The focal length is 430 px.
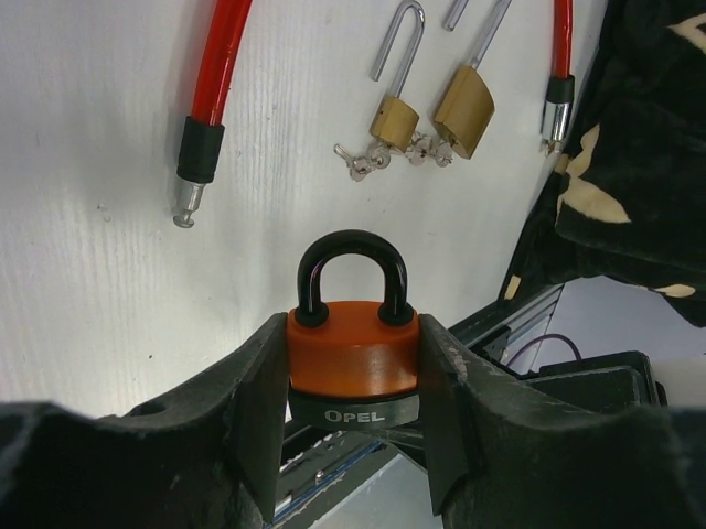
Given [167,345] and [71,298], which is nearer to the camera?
[71,298]

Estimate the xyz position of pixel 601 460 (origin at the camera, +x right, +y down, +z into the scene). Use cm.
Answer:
(2.3, 1.9, 4.1)

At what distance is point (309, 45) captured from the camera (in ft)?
0.69

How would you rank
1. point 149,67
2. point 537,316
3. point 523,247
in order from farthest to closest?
point 537,316, point 523,247, point 149,67

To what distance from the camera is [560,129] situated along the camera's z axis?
0.43 m

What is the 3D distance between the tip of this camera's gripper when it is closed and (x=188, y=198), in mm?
96

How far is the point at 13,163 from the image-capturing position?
0.15m

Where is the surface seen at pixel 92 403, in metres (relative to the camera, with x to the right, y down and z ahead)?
(-0.130, 0.068, 0.207)

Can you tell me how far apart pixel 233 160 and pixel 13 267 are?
0.324 ft

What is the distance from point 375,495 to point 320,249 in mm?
489

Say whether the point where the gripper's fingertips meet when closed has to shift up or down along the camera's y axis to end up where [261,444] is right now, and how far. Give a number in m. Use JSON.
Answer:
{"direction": "down", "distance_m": 0.022}

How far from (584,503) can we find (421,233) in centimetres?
32.0

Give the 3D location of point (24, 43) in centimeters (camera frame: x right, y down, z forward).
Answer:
(-10.8, -7.1, 13.8)

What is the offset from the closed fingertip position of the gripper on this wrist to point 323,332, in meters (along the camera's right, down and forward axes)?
(-0.008, 0.001, -0.023)

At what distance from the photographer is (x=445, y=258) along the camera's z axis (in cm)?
40.6

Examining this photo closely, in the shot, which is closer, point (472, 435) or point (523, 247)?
point (472, 435)

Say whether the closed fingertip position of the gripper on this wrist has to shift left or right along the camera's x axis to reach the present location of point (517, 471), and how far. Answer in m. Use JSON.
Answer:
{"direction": "right", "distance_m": 0.023}

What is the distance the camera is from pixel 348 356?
123 mm

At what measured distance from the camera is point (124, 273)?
0.19 meters

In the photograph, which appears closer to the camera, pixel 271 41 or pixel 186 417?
pixel 186 417

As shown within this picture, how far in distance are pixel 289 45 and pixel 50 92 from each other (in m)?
0.10

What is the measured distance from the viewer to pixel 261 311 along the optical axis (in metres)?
0.26

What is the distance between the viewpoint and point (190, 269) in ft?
0.71

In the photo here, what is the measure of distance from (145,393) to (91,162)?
0.12m

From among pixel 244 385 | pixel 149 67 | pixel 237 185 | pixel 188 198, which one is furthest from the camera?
pixel 237 185

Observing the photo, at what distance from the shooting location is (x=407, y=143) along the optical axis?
0.914 feet

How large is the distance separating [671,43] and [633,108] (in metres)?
0.06
